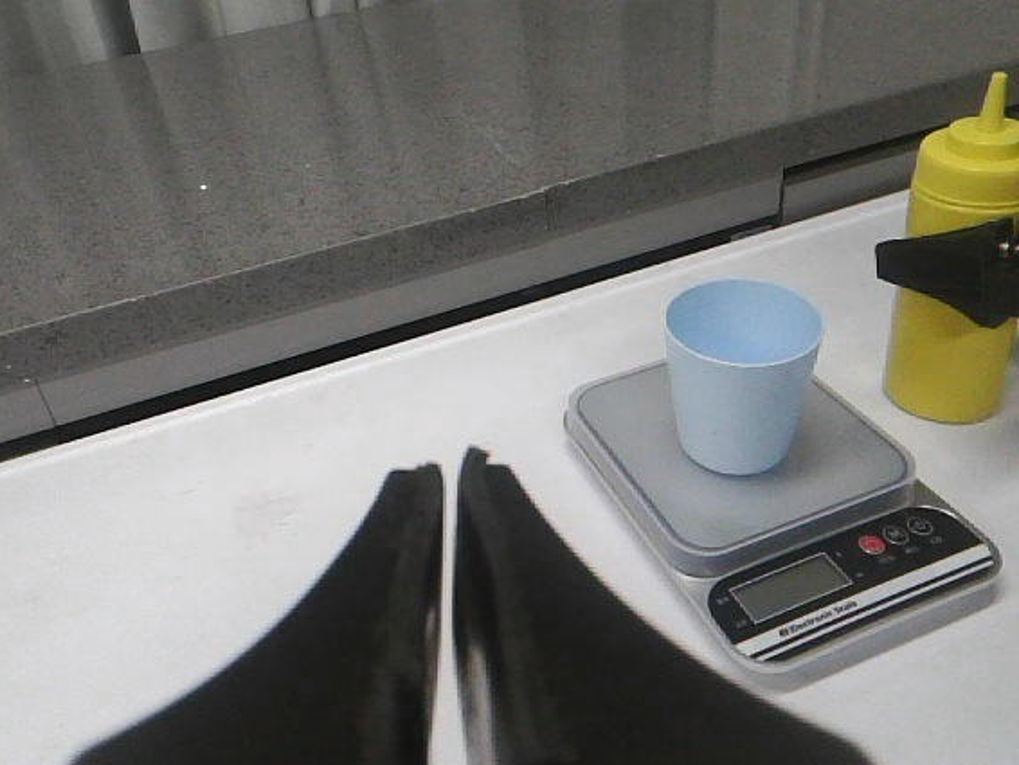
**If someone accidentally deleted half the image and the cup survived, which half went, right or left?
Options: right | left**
left

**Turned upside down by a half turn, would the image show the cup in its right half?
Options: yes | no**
no

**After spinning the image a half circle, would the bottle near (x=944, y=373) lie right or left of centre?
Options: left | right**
left

